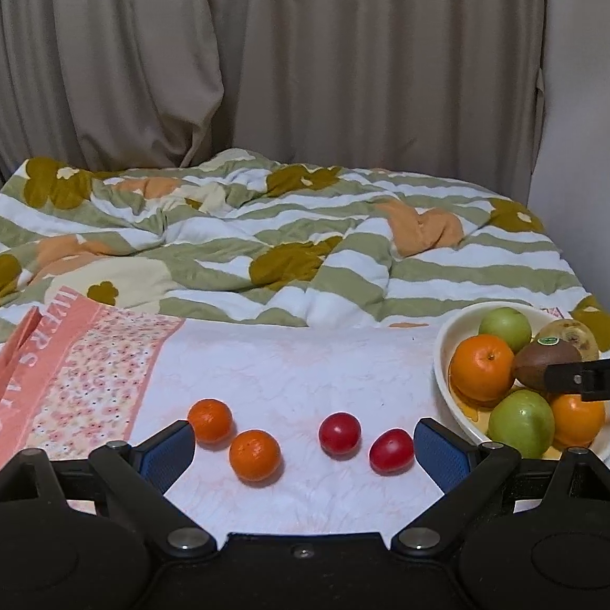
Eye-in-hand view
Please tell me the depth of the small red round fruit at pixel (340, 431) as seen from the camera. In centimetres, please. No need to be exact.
About 28 centimetres

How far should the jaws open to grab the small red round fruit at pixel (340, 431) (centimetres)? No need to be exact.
About 3 centimetres

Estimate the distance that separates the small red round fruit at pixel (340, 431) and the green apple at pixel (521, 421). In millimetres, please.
About 136 millimetres

